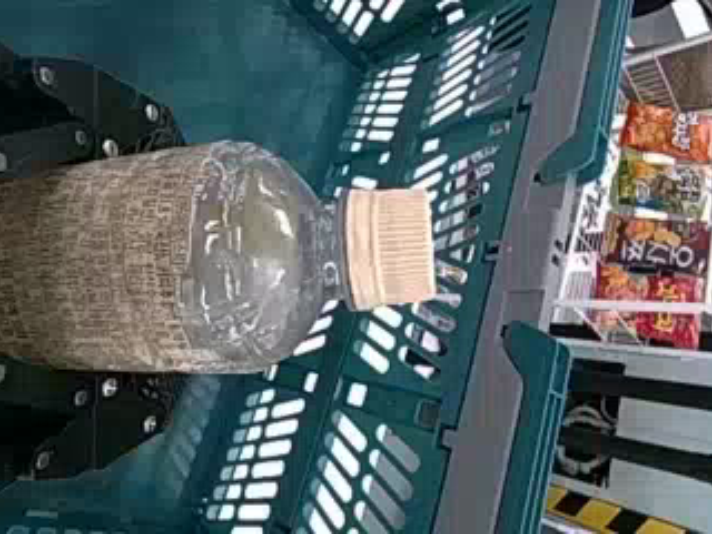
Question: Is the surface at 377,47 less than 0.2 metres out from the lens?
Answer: no

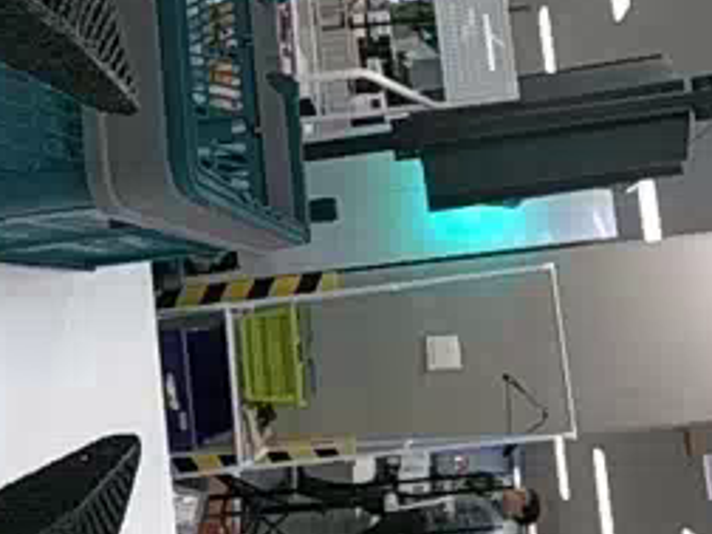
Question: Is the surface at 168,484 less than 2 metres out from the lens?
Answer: yes

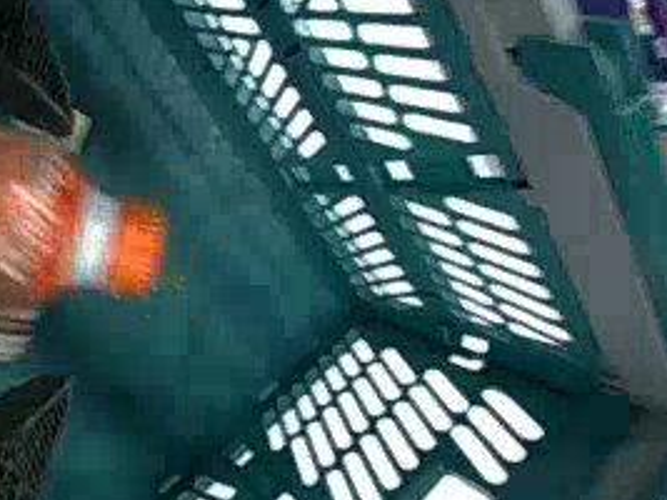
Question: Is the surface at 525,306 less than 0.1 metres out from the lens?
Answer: no

